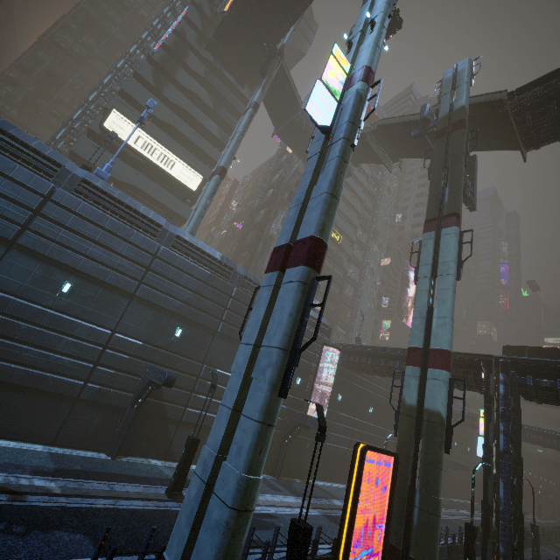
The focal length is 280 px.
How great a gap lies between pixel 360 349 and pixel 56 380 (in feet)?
78.3

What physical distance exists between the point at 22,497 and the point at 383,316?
58.2 metres

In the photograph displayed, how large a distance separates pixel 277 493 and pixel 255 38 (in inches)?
1737

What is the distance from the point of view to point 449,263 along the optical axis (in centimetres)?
1659

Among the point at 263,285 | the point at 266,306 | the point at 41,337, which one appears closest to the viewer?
the point at 266,306

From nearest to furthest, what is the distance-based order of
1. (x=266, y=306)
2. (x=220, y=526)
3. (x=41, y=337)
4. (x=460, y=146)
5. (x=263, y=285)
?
1. (x=220, y=526)
2. (x=266, y=306)
3. (x=263, y=285)
4. (x=41, y=337)
5. (x=460, y=146)

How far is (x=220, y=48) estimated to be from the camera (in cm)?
3400

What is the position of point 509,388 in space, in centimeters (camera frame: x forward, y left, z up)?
(1784, -1464, -689)

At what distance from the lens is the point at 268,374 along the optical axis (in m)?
7.23

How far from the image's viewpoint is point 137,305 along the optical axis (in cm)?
1711

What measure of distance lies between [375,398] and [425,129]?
2762cm

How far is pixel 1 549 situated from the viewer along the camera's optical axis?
7047 mm

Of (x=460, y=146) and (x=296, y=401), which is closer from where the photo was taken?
(x=460, y=146)

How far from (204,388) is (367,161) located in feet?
113

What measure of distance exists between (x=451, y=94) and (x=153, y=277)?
2817 cm

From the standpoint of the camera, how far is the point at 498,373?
20516mm

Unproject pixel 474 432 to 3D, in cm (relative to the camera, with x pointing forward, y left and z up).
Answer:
(4866, -3383, -2653)

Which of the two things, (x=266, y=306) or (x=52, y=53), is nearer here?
(x=266, y=306)

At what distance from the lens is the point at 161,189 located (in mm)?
30250

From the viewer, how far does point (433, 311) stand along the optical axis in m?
15.9

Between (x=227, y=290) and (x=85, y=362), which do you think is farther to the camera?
(x=227, y=290)

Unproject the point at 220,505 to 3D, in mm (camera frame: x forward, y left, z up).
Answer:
(6320, 1353, -5086)

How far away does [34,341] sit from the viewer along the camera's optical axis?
45.3 feet
